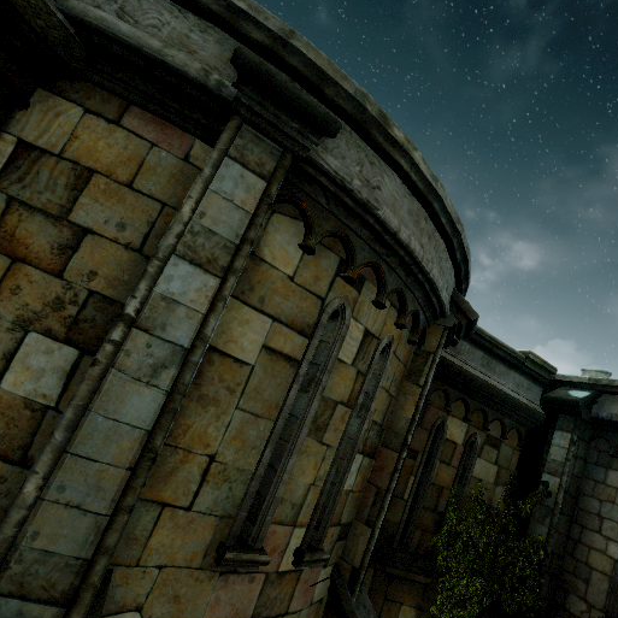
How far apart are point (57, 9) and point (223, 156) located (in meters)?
1.56

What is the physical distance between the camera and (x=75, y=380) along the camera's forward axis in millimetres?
2811

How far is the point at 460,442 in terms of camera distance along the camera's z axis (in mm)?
7670

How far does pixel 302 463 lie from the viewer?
380cm

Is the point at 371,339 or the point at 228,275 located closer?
the point at 228,275

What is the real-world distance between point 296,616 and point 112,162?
190 inches

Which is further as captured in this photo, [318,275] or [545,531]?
[545,531]

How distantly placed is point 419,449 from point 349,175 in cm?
561

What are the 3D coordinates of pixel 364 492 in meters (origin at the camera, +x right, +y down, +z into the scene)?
(0.75, 2.47, 5.10)

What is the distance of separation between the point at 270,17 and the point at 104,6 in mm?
1276

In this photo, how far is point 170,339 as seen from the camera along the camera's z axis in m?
2.80

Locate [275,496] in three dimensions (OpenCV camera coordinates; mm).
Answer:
(-317, 1766, 3545)

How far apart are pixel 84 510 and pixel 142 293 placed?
149 centimetres

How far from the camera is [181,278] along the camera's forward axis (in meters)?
2.86

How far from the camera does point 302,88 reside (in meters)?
3.45

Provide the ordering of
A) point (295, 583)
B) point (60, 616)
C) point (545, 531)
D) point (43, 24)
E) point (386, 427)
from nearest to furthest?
point (60, 616) < point (43, 24) < point (295, 583) < point (386, 427) < point (545, 531)

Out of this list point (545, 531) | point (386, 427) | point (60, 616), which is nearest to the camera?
point (60, 616)

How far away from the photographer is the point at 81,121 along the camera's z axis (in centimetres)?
313

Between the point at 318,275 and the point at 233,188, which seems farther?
the point at 318,275

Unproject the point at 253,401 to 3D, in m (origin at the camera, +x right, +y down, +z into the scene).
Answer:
(-0.50, 0.84, 3.42)

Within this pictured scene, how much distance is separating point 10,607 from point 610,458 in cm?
924

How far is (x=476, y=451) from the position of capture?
25.5 ft

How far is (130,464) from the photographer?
2.63m
